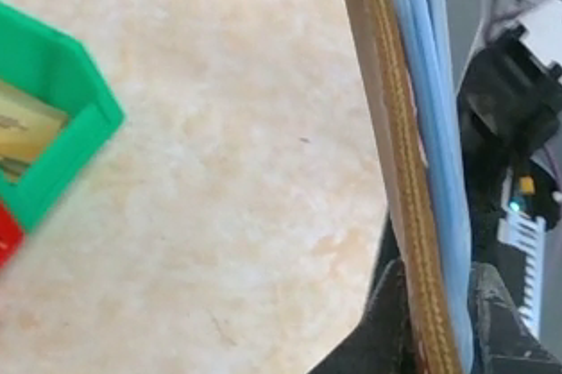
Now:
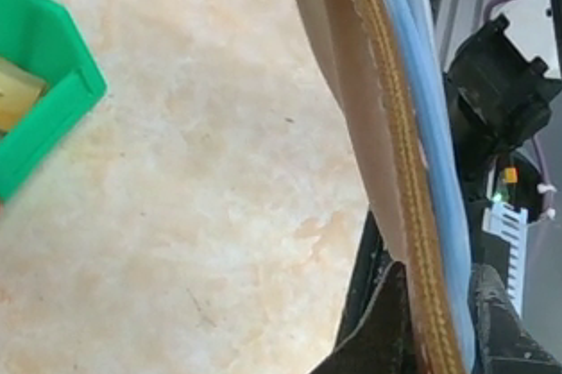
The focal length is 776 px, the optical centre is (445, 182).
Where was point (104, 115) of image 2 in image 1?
[124, 143]
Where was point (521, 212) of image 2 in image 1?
[538, 221]
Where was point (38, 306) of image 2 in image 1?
[64, 331]
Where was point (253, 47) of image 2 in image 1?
[267, 69]
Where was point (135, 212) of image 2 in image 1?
[155, 236]
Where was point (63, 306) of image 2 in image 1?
[88, 330]
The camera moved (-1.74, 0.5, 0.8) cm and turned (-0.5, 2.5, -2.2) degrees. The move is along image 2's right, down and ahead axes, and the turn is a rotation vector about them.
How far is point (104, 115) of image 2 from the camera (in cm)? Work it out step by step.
In image 1: (124, 143)
Lens distortion: small
With the camera's turn undone = (124, 143) rotated by (0.5, -2.5, 2.2) degrees = (85, 122)
Parallax in x = 85 - 104 = -19 px
Pixels from centre = 85 - 445 = -360 px
Depth = (focal length * move right - pixels from centre * move ahead) / parallax = (776 * (-1.74) - (-360) * 0.8) / (-19) = (-1350.24 - (-288)) / (-19) = -1062.24 / (-19) = 55.9 cm
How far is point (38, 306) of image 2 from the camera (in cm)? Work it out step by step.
In image 1: (64, 331)
Lens distortion: small
With the camera's turn undone = (64, 331) rotated by (0.5, -2.5, 2.2) degrees = (16, 312)
Parallax in x = 16 - 38 = -22 px
Pixels from centre = 16 - 445 = -429 px
Depth = (focal length * move right - pixels from centre * move ahead) / parallax = (776 * (-1.74) - (-429) * 0.8) / (-22) = (-1350.24 - (-343.2)) / (-22) = -1007.04 / (-22) = 45.8 cm
